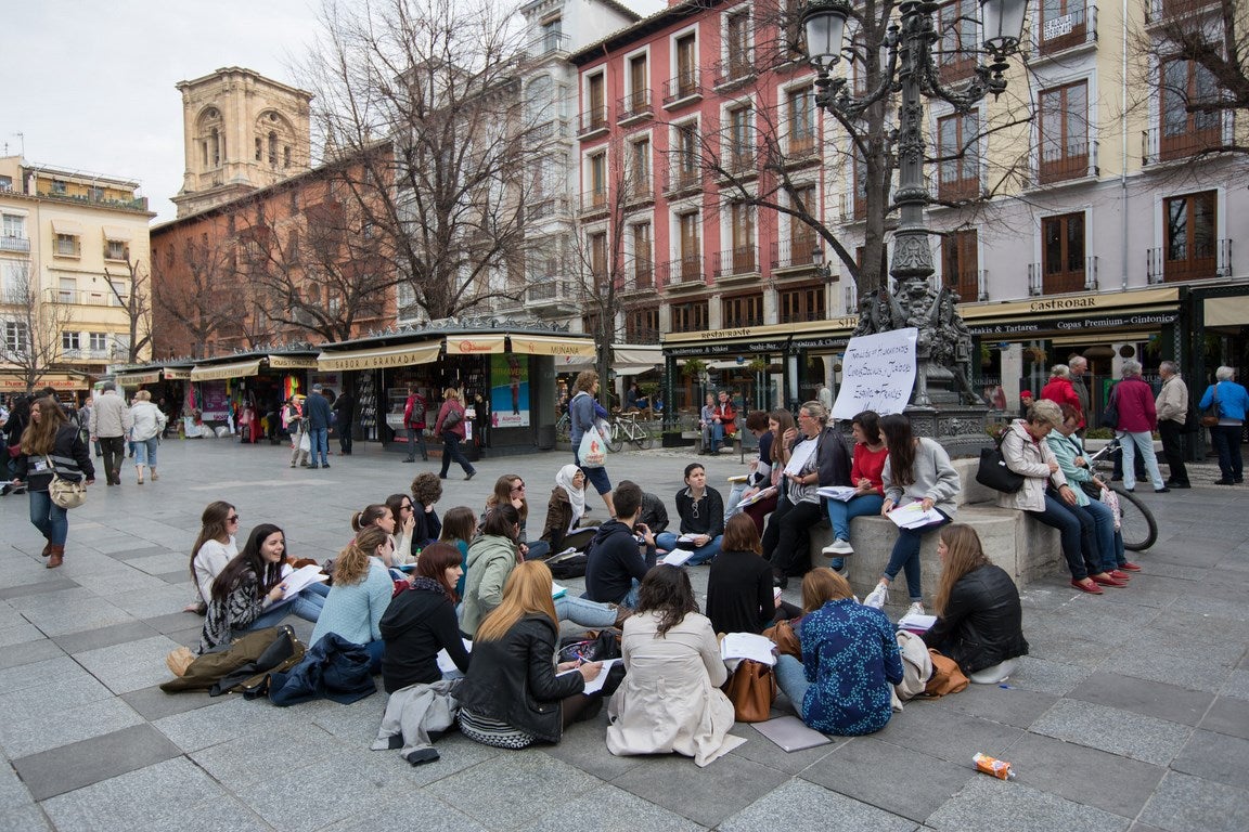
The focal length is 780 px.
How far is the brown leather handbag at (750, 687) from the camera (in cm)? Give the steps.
Opposite edges: (749, 660), (749, 723)
Actual size: about 30.9 cm
Size in pixels = 723 - 660 = 63 px
Distance from the camera = focal length * actual size / size in pixels = 780 * 30.9 / 63 = 382.6 cm
